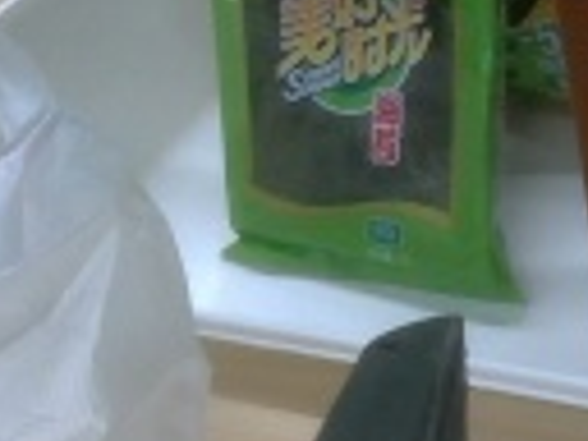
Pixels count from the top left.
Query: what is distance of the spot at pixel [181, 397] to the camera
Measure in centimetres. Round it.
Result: 17 cm or so.
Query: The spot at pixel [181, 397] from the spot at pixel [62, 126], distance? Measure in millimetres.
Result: Close to 65 mm.
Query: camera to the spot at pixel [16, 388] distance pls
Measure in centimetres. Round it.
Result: I'd say 16 cm.
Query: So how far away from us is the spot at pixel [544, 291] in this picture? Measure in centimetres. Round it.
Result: Its depth is about 29 cm.
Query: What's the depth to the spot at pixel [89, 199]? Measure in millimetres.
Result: Maybe 184 mm.
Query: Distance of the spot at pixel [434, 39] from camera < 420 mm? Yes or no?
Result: Yes.
